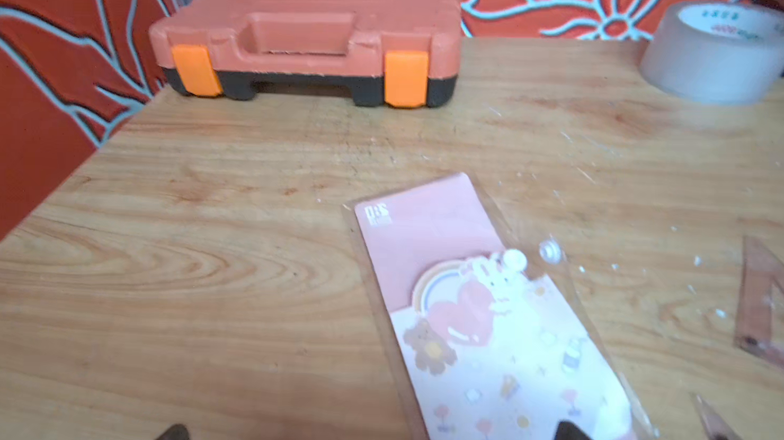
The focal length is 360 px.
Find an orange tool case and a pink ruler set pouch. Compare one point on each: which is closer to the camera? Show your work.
Orange tool case: at (364, 30), depth ≈ 28.0 cm
Pink ruler set pouch: at (505, 363), depth ≈ 16.0 cm
Comparison: 16.0 < 28.0
Closer to the camera: pink ruler set pouch
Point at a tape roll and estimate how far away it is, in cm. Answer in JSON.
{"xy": [720, 49], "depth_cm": 27.8}
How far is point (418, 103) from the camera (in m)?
0.302
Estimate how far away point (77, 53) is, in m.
0.319
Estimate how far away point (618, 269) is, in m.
0.198
